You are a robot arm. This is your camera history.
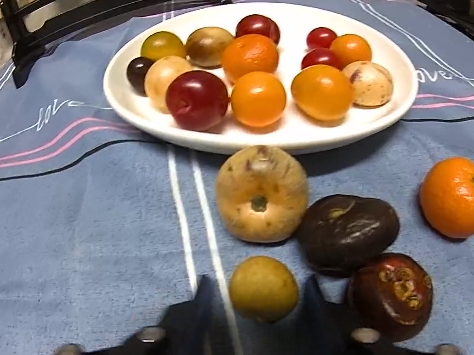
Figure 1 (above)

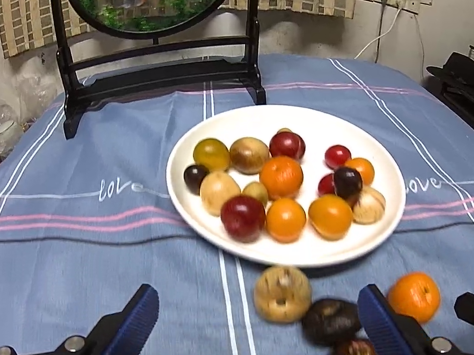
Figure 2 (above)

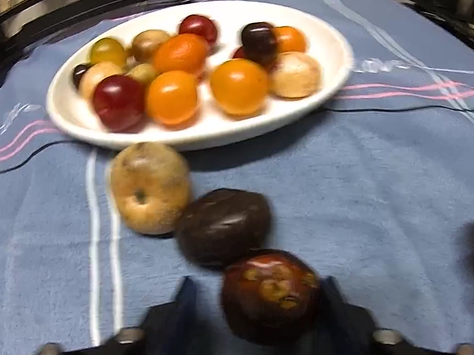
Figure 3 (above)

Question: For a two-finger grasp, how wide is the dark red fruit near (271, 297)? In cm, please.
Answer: 3.7 cm

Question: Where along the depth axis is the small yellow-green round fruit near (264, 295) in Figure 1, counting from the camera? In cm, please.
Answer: 10.6 cm

